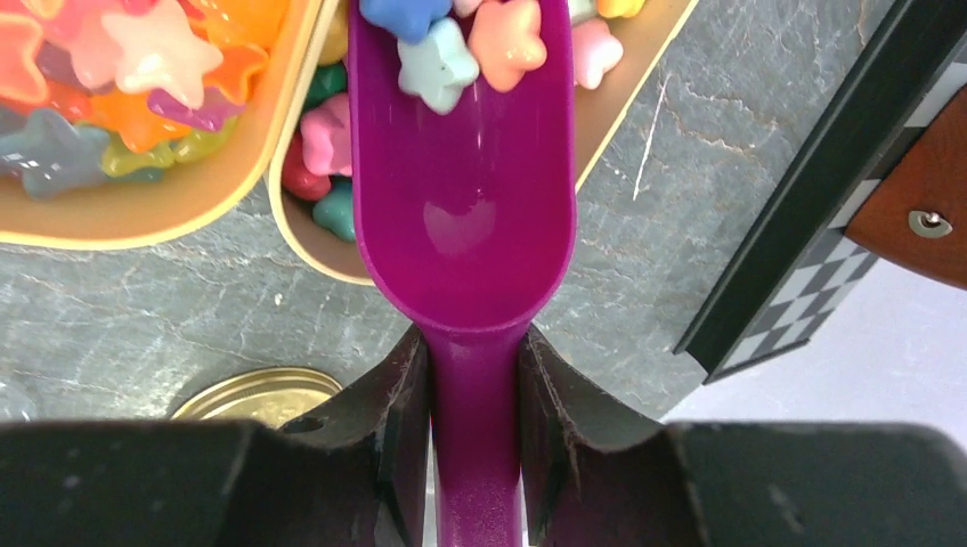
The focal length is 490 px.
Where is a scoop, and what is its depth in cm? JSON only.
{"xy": [461, 173], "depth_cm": 14.5}
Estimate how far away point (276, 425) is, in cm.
23.3
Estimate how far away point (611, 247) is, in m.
0.287
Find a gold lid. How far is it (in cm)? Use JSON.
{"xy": [270, 396], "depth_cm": 21.8}
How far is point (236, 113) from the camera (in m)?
0.120
